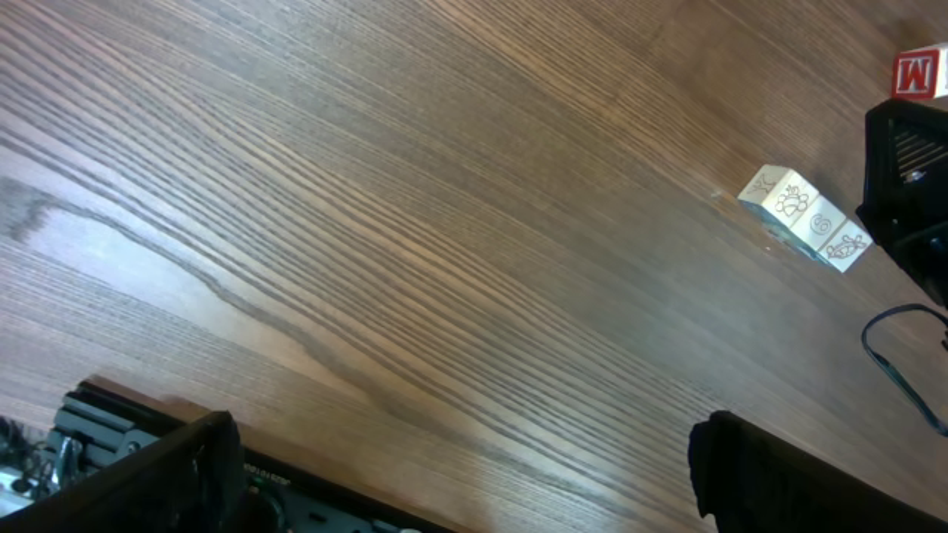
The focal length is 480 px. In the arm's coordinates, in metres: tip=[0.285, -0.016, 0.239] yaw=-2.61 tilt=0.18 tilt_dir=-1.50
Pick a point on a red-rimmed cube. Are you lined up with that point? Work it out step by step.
Red-rimmed cube: pixel (920, 80)
Spot straight below the gripper: (445, 209)
Gap right in the image ≈ 0.313 m
Gap up in the image ≈ 0.089 m
Image right, in the arm's axes = (cos(yaw), sin(yaw)) = (cos(-2.61), sin(-2.61)) = (-0.862, -0.507)
Image up, in the arm's axes = (-sin(yaw), cos(yaw)) = (0.507, -0.862)
Move = gap right · image right + gap up · image up = 0.313 · (-0.862, -0.507) + 0.089 · (0.507, -0.862) = (-0.225, -0.235) m
Goal = tip + move = (0.285, -0.016) + (-0.225, -0.235) = (0.060, -0.251) m
Distance to move = √((-0.225)² + (-0.235)²) = 0.325 m
Lined up (within 0.02 m)? 0.325 ≥ 0.02, so no
